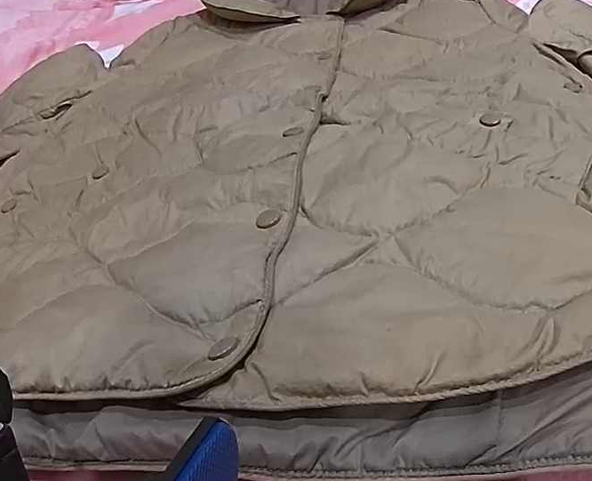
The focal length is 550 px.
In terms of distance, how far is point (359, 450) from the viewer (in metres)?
0.18

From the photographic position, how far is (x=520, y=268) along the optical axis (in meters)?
0.22

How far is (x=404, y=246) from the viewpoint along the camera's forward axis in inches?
9.63

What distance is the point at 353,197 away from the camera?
0.914ft

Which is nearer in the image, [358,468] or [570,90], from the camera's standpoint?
[358,468]

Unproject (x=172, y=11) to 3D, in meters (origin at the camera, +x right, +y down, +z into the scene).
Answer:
(-0.188, -0.314, 0.716)

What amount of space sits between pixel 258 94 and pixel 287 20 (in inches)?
7.77

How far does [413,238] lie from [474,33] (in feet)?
1.01

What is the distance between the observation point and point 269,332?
0.22 meters

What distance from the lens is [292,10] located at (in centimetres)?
60.0

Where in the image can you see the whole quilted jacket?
(355, 229)

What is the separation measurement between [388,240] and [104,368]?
0.14 metres

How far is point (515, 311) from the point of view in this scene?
0.20 meters

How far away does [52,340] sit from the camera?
228 mm

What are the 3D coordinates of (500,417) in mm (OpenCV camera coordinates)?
(68, 61, 172)

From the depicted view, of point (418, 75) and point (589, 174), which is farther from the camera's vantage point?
point (418, 75)

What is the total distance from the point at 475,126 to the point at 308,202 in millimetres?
115

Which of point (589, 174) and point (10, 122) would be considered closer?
point (589, 174)
